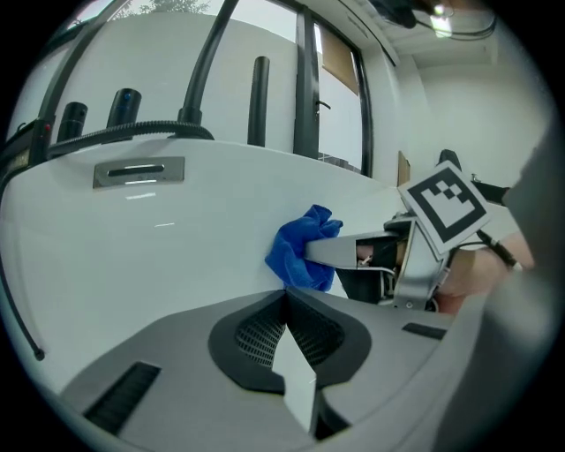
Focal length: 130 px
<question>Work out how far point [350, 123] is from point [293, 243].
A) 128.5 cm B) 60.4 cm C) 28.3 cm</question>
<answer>A</answer>
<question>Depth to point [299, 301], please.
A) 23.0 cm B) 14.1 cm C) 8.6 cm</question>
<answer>C</answer>
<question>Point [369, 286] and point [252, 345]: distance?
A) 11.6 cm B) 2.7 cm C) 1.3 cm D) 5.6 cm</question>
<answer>A</answer>
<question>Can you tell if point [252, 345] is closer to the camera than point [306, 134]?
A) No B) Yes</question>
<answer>B</answer>
